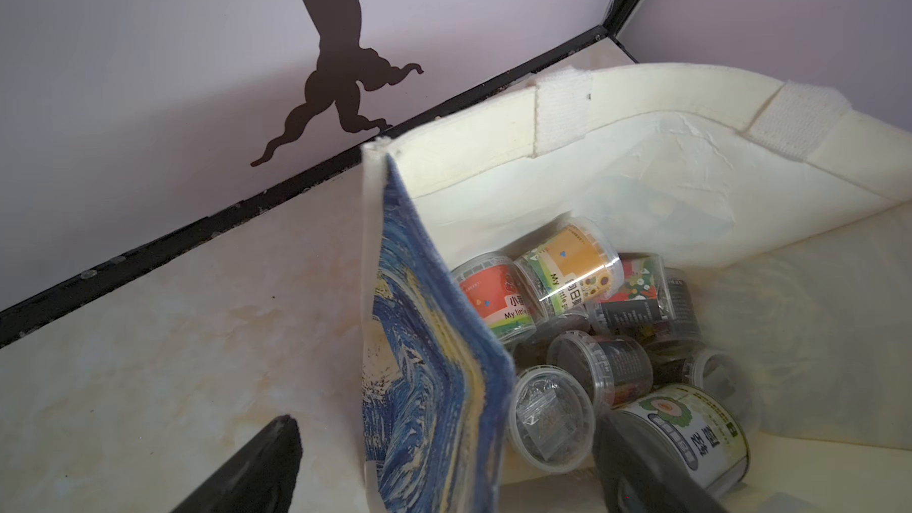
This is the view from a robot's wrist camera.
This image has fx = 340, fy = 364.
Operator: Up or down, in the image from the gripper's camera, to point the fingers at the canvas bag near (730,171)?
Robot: Up
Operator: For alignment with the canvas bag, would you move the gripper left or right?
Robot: Right
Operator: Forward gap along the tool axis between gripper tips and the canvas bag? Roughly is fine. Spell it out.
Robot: Sixteen centimetres
